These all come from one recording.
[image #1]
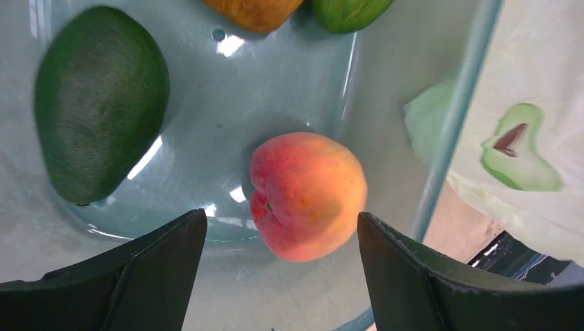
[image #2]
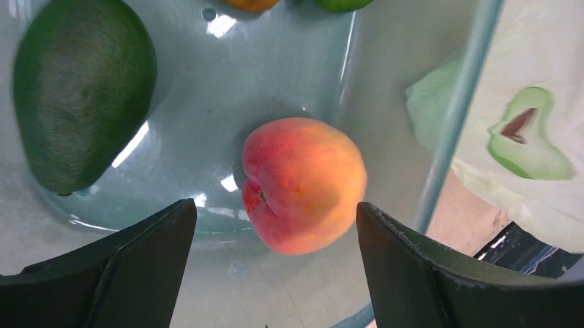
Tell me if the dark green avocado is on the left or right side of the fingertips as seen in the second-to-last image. left
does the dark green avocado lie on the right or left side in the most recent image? left
